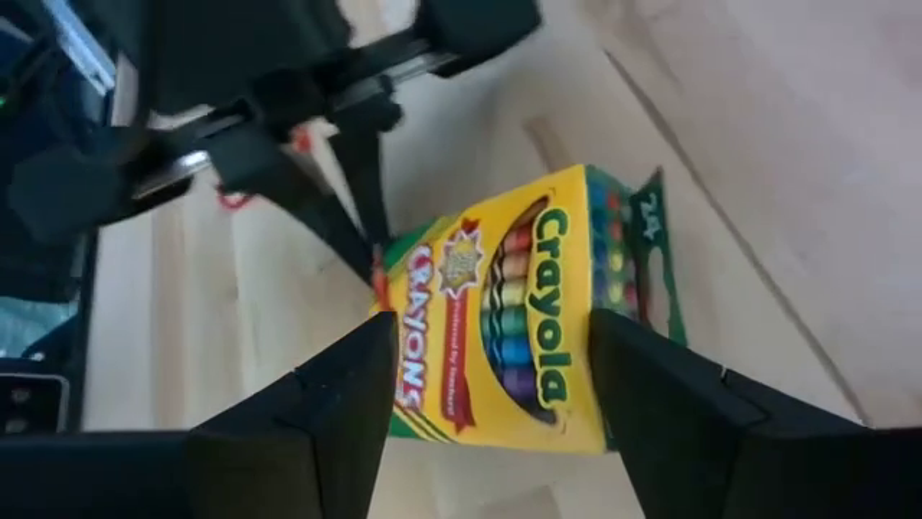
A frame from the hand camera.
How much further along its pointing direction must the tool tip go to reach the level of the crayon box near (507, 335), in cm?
Roughly 0.9 cm.

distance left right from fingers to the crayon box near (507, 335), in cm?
Right by 0.2 cm.

